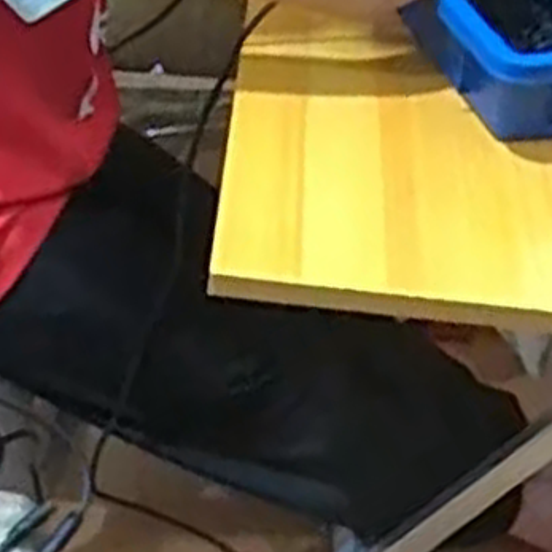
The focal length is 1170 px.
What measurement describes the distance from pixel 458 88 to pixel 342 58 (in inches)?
4.06

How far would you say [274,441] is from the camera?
0.95m

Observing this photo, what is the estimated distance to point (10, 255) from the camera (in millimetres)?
822

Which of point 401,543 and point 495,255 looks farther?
point 401,543

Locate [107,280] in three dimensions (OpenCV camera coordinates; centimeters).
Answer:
(-12.5, 0.3, 85.7)

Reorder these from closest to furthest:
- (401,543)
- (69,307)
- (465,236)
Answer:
(465,236) < (69,307) < (401,543)

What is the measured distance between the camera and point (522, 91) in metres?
0.71

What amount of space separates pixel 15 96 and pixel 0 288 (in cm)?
13.9

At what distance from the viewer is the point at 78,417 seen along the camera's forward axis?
89.0cm

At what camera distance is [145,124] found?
48.17 inches

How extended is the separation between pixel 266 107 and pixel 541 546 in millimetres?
570

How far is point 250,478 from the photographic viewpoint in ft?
3.16

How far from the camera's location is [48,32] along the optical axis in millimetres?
808

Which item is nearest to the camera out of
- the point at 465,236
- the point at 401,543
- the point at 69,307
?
the point at 465,236

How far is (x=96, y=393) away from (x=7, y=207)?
16.1 centimetres

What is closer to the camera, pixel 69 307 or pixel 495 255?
pixel 495 255

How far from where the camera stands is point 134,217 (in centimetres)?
86.1

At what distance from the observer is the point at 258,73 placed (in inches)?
31.30

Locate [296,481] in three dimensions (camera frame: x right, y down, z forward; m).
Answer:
(0.017, 0.171, 0.977)

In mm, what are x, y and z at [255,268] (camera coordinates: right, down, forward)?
(-11, -4, 610)

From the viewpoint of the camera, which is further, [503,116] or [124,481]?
[124,481]

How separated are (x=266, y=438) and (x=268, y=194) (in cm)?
33.0

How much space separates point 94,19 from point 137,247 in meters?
0.17
